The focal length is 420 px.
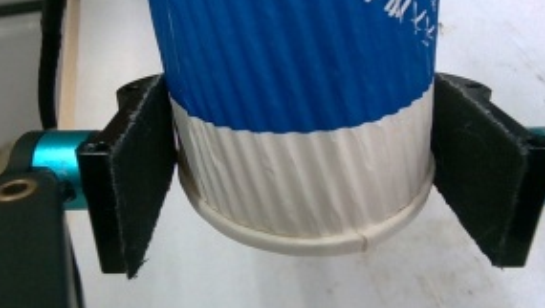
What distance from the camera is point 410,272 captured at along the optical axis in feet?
0.656

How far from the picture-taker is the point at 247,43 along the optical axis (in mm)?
72

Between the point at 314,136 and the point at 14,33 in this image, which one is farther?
the point at 14,33

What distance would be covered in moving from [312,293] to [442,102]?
4.99 inches

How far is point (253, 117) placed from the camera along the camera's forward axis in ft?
0.257

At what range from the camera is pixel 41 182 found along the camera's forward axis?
71mm

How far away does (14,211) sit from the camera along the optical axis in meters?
0.064

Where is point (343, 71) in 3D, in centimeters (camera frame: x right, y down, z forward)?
(1.3, -1.5, 7.4)

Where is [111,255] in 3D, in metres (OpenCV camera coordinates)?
(-0.031, 0.019, 0.080)

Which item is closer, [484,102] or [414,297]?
[484,102]

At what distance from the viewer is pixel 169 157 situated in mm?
100

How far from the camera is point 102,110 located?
267 millimetres

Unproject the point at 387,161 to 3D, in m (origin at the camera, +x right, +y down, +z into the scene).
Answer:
(0.023, 0.001, 0.085)

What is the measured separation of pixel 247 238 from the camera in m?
0.090

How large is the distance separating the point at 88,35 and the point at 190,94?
0.272 m

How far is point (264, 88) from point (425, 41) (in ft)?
0.108

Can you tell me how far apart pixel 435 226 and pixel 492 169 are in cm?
13.9

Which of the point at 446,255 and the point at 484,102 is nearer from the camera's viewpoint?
the point at 484,102

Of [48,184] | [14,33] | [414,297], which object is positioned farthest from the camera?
[14,33]

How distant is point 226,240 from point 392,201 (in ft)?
0.451

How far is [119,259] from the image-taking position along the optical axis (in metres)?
0.080

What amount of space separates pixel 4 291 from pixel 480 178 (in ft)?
0.275

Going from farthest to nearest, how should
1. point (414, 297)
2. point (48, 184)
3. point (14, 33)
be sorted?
1. point (14, 33)
2. point (414, 297)
3. point (48, 184)
